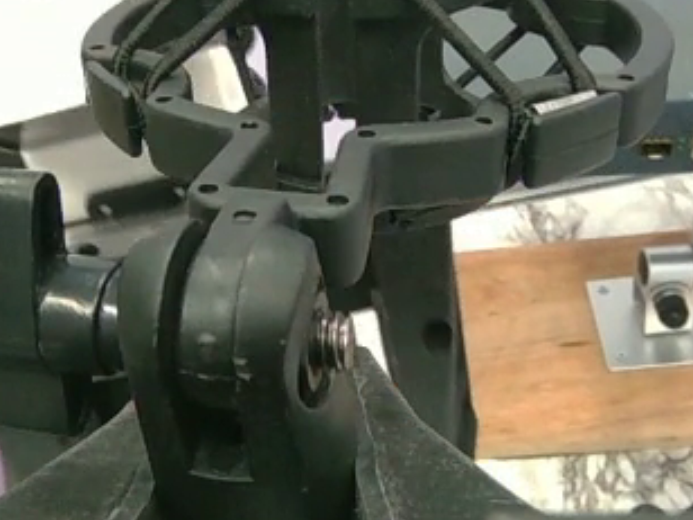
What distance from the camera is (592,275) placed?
2.490 ft

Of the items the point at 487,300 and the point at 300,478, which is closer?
the point at 300,478

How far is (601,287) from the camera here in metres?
0.74

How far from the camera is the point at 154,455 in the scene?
94mm

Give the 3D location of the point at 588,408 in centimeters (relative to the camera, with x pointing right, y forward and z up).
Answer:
(17.7, 65.8, -10.9)

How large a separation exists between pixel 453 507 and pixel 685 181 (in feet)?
2.75

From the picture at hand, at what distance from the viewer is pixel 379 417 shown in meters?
0.10

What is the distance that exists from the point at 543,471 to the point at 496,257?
0.728 ft

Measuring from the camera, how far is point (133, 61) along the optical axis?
177 mm

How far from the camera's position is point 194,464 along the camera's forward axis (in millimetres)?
97

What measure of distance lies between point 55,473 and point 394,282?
133mm

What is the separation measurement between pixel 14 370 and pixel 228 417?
143 millimetres

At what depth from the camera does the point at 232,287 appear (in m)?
0.10

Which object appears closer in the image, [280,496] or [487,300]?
[280,496]

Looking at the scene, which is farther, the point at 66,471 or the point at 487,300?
the point at 487,300

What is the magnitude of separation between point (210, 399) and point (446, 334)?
0.439 feet

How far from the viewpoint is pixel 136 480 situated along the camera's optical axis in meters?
0.09

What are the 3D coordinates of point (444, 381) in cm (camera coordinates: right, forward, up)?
(2.5, 22.8, -3.1)

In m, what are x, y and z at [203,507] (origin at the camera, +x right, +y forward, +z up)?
(-0.016, 0.099, -0.028)

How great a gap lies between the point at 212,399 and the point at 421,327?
0.426 feet

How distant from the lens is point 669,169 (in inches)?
16.69
